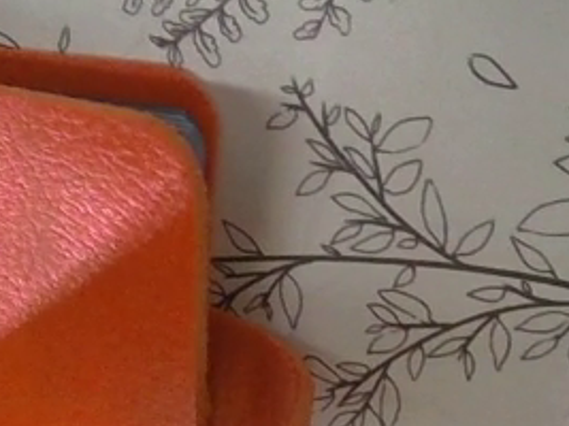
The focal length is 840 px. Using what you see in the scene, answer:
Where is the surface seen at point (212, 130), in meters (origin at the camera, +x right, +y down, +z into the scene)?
(-0.009, -0.010, 0.099)

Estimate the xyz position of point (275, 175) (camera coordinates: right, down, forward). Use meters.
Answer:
(-0.001, -0.004, 0.100)

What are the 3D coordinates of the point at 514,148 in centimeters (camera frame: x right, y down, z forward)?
(2.5, -0.7, 9.3)

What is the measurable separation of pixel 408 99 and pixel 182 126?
0.026m

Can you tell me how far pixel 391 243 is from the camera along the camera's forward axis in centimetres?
9.9

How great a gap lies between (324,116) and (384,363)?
0.103ft

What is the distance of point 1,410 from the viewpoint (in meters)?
0.103

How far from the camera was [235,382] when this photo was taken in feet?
0.343

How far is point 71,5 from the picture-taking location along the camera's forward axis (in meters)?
0.101

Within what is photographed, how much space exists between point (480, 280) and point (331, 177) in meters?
0.021

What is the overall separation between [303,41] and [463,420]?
5.0 cm

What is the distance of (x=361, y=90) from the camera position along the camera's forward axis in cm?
9.5

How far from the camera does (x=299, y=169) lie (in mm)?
99

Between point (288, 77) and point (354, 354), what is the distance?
35 millimetres

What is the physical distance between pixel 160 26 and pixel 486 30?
0.037m

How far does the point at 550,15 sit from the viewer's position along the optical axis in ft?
0.289

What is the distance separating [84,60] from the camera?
0.101 metres

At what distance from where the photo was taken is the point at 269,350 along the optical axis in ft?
0.341
